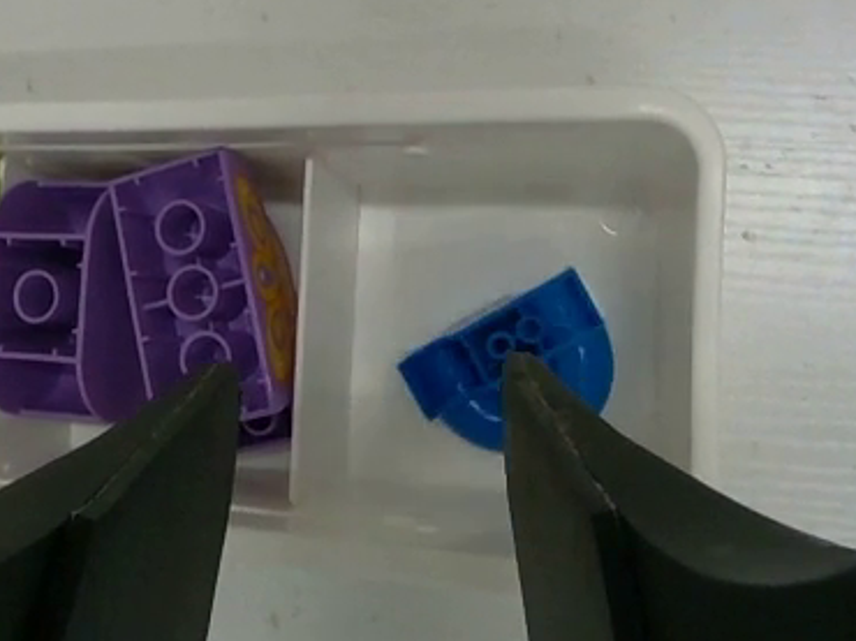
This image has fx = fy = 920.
Question: Follow the gripper's pointing line: does it get within 3 centimeters of the white three-part tray near x=695, y=230?
Answer: No

Question: Still short of the white three-part tray near x=695, y=230 after the jaws advance 1.7 centimeters straight ahead?
Answer: Yes

